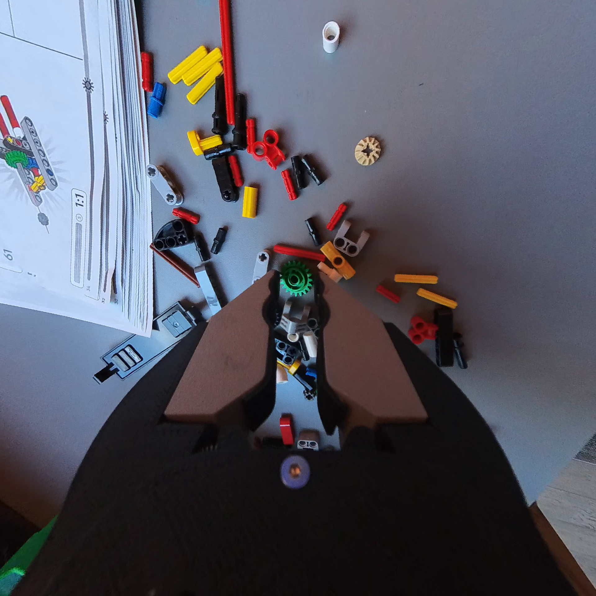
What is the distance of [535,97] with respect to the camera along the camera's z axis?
0.377 ft

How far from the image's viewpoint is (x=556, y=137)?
11.9 cm

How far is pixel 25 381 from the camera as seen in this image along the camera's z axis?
215 millimetres

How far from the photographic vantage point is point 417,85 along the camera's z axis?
0.119m

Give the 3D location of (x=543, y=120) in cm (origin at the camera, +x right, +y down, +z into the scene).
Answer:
(11.5, -8.3, 11.7)

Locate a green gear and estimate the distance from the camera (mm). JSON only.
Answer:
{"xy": [295, 279], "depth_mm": 150}

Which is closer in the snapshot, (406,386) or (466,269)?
(406,386)

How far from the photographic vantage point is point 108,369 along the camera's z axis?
18.7 centimetres

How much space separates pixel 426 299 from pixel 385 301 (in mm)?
24

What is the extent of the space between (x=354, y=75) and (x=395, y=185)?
5.5 cm

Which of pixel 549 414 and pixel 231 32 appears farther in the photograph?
pixel 549 414

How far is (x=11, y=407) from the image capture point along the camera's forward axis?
0.228m

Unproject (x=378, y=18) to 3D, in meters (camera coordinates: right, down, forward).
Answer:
(0.036, -0.126, 0.112)

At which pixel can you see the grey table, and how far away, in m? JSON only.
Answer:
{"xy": [483, 160], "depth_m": 0.125}

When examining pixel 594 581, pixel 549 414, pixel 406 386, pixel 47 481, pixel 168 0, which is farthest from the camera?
pixel 594 581

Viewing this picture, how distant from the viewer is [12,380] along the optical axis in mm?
217

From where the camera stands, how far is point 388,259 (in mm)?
146

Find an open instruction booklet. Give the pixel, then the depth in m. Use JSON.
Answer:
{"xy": [64, 160], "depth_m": 0.145}

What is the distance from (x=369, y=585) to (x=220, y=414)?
0.140 ft

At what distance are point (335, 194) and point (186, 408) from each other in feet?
0.405
